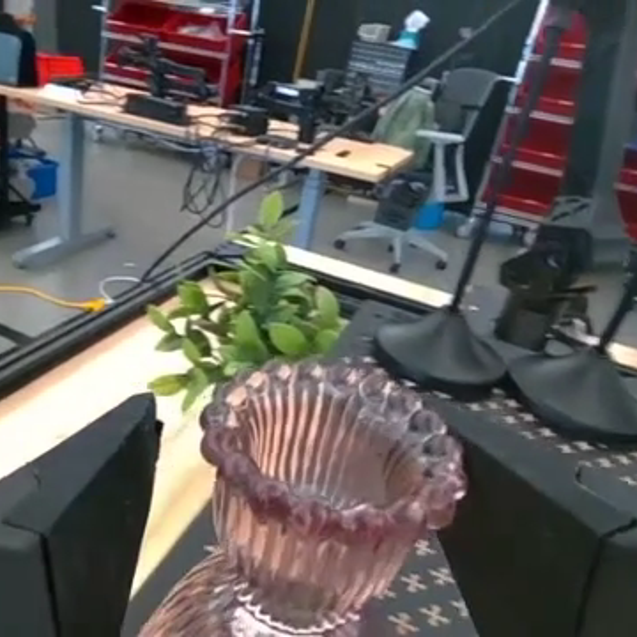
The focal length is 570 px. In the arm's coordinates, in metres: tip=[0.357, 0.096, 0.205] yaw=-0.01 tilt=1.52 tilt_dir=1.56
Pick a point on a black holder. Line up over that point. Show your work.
Black holder: at (434, 353)
Spot straight below the gripper: (289, 423)
Error right in the picture ≈ 0.098 m
Error up in the picture ≈ 0.167 m
Picture right, in the arm's axes = (cos(yaw), sin(yaw)) = (cos(-0.01), sin(-0.01)) = (1.000, -0.010)
Picture up, in the arm's axes = (-sin(yaw), cos(yaw)) = (0.010, 1.000)
Move = error right · picture right + error up · picture up = 0.098 · (1.000, -0.010) + 0.167 · (0.010, 1.000) = (0.100, 0.166) m
New position = tip + move = (0.357, 0.096) + (0.100, 0.166) = (0.457, 0.262) m
Distance to move = √(0.100² + 0.166²) = 0.194 m
Lined up before the move (within 0.02 m)? 0.194 ≥ 0.02, so no
